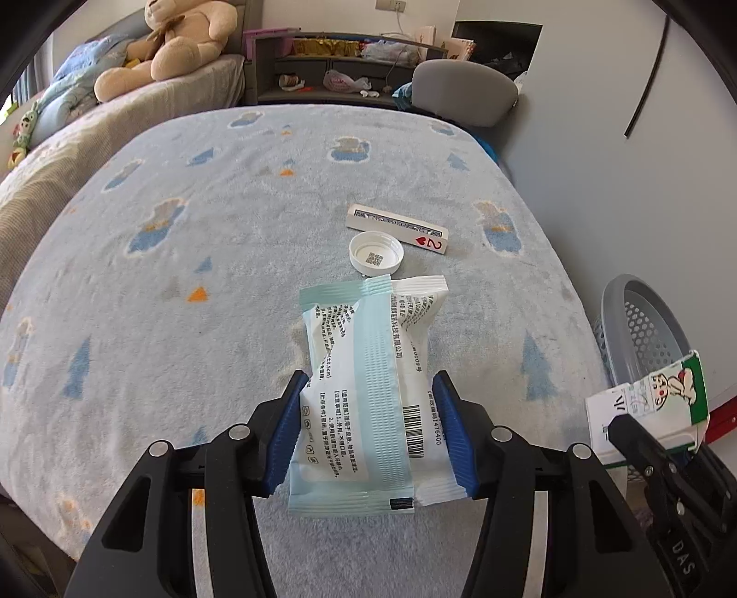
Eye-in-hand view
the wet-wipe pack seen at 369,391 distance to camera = 4 in
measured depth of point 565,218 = 23 in
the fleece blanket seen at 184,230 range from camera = 8 in
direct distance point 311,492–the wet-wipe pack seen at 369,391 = 2 in
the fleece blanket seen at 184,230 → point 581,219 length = 30 in
